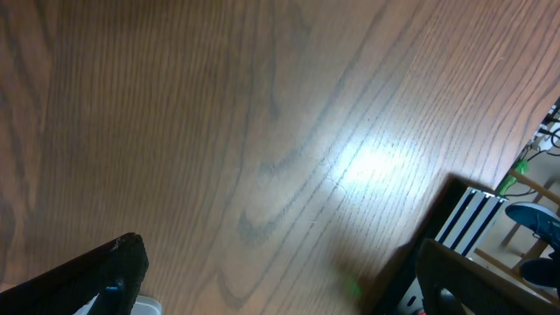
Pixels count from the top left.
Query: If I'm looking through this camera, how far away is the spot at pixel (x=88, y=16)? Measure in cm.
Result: 20.8 cm
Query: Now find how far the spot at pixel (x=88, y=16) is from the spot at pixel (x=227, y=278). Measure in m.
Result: 0.276 m
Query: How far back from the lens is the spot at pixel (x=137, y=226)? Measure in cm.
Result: 27.6 cm
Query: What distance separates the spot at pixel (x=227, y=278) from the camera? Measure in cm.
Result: 31.5 cm
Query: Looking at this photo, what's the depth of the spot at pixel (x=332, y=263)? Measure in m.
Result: 0.328 m
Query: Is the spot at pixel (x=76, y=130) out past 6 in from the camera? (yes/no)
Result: yes
